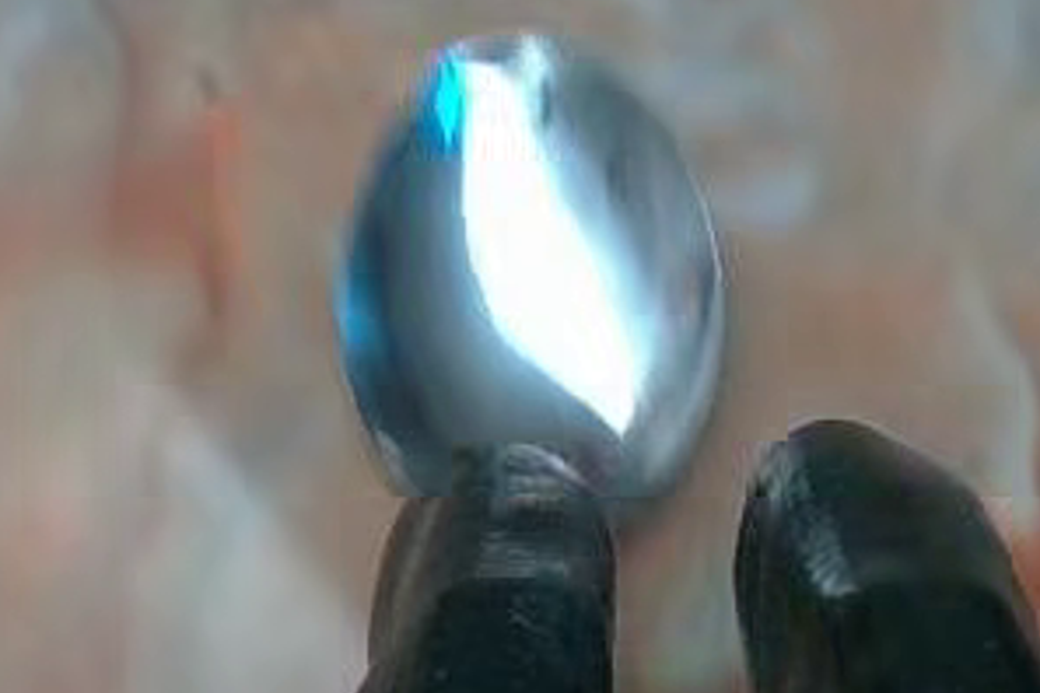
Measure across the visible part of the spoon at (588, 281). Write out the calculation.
Physical size ≈ 4.5 cm
Opposite edges: (343, 243), (723, 303)
Size in the image = √((723 − 343)² + (303 − 243)²) = 385 px
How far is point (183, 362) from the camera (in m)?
0.166
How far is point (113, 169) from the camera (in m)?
0.188
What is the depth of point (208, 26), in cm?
20.4
